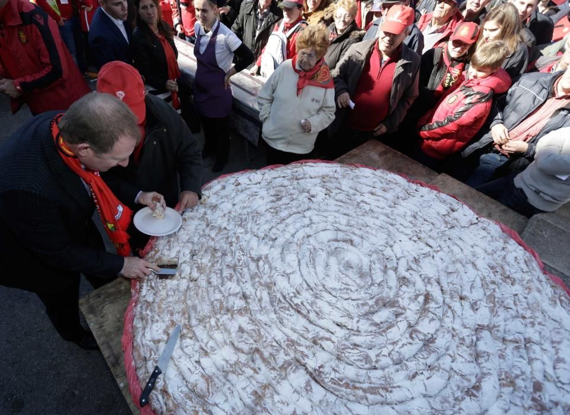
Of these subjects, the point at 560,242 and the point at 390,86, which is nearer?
the point at 560,242

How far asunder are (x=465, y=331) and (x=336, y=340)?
0.55 m

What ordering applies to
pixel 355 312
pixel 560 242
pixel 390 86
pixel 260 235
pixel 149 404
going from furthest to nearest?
pixel 390 86, pixel 560 242, pixel 260 235, pixel 355 312, pixel 149 404

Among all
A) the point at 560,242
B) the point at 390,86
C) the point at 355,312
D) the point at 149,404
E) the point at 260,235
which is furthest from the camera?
the point at 390,86

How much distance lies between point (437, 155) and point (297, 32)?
5.73 ft

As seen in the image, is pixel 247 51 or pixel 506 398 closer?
pixel 506 398

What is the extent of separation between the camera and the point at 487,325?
1373mm

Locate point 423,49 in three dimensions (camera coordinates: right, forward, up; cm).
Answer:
(130, 307, 149)

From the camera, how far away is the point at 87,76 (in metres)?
4.65

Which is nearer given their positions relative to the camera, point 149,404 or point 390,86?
point 149,404

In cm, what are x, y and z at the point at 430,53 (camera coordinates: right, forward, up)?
(128, 286, 135)

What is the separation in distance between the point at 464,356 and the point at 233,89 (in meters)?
3.11

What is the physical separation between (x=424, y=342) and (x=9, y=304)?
8.64ft

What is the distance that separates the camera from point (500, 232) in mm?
1770

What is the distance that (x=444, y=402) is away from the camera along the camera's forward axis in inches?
45.5

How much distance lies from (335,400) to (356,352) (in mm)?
187

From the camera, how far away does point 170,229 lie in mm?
1519

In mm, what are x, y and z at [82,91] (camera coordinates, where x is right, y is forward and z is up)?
(-1595, 2568, 913)

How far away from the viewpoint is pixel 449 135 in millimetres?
2496

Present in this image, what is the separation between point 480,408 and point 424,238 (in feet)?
2.49

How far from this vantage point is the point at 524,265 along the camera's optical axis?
161 centimetres

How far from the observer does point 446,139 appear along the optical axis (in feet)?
8.29

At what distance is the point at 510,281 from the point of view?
5.03 ft
